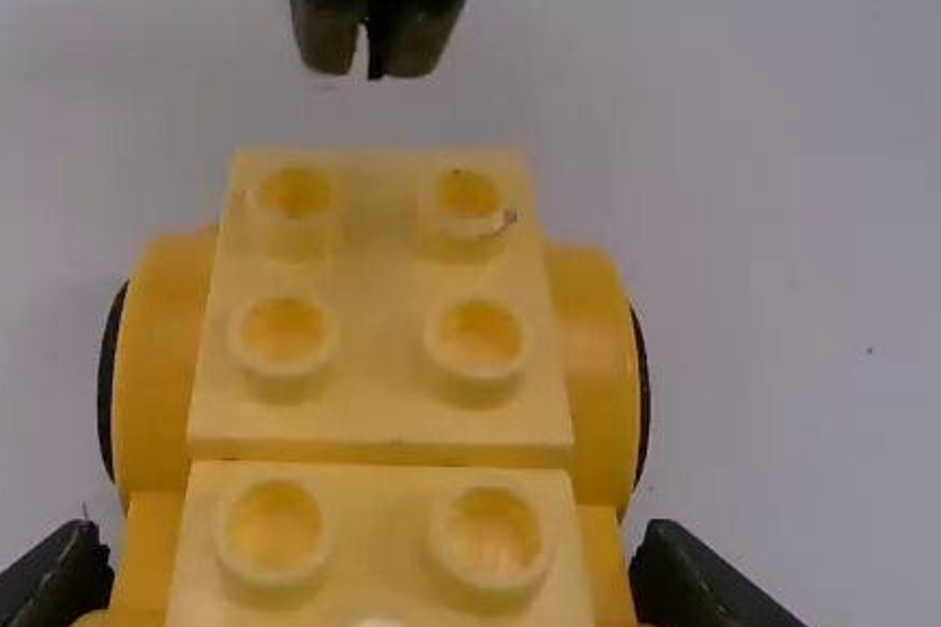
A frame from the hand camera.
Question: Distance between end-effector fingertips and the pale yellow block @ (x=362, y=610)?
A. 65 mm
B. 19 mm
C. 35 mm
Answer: C. 35 mm

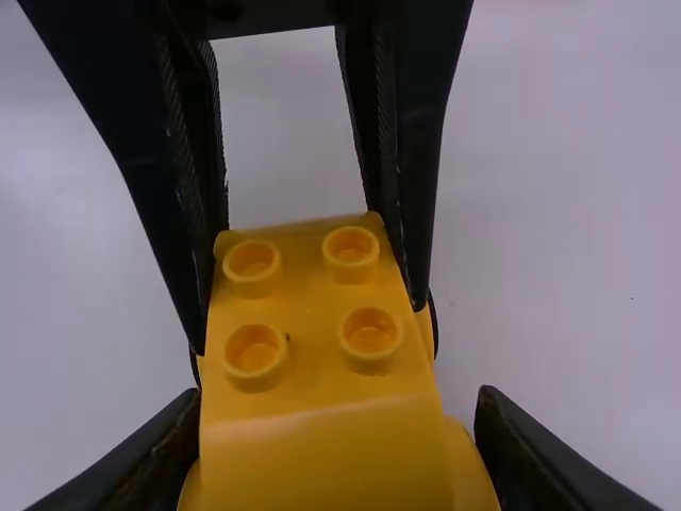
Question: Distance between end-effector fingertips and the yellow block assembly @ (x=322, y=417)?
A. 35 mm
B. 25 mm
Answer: A. 35 mm

